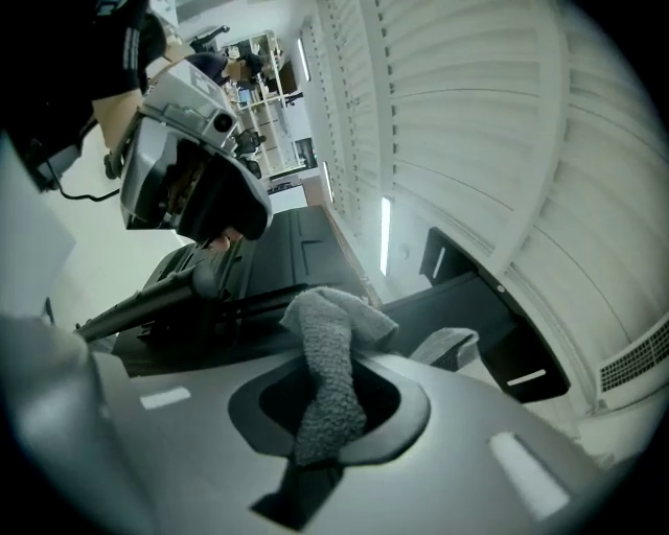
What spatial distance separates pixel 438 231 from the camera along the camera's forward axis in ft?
0.682

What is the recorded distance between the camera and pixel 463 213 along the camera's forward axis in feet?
3.605

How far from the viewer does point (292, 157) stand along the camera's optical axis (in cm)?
392.1

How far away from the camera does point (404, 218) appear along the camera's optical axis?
81.40 inches

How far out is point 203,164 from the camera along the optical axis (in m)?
0.103

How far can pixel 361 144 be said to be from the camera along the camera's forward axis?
95.94 inches

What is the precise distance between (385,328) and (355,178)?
3763mm

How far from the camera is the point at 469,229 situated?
108.3cm

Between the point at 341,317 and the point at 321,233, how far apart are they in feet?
1.254

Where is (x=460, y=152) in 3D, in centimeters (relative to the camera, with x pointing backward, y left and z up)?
(-88.0, -97.9, 90.6)

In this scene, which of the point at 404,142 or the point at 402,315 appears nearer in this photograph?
the point at 402,315

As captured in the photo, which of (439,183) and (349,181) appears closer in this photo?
(439,183)

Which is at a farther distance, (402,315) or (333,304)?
(402,315)

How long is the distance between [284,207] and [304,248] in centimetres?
226.8

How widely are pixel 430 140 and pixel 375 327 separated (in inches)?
70.93

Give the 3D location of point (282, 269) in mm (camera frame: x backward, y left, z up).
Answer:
(-336, 118, -5)

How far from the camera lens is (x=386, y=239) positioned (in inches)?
73.70
